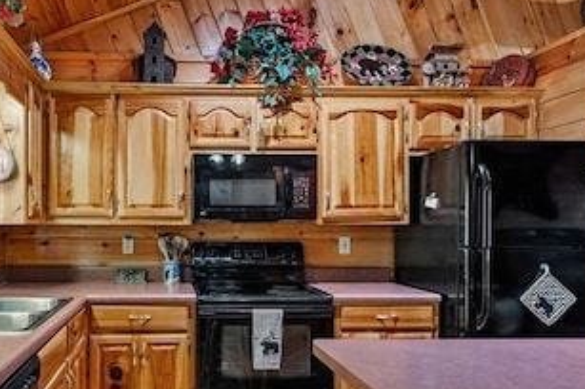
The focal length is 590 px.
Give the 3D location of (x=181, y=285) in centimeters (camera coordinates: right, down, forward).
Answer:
(-67, 55, 348)

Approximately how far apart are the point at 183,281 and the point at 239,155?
0.87 meters

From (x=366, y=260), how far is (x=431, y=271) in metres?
0.56

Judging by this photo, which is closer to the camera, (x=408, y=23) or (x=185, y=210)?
(x=185, y=210)

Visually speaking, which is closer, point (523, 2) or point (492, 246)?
point (492, 246)

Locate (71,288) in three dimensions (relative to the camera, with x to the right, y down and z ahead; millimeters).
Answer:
(-1274, 542, 3216)

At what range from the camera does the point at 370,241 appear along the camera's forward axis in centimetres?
396

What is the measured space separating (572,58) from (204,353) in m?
2.61

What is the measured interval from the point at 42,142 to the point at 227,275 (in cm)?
137

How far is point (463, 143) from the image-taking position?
10.4 feet

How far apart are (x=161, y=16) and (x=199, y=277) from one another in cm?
168

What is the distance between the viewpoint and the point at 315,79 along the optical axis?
3.47m

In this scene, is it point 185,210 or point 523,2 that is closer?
point 185,210

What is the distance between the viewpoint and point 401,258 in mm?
3889

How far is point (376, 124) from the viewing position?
365cm

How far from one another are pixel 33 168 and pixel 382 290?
2065mm

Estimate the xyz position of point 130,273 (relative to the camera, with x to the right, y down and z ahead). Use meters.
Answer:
(-1.01, 0.49, 3.52)

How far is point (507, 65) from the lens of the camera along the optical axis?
13.2 feet

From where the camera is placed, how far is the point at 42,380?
6.20 feet

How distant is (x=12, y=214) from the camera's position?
281 centimetres

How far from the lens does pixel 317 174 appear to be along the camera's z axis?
3555 mm
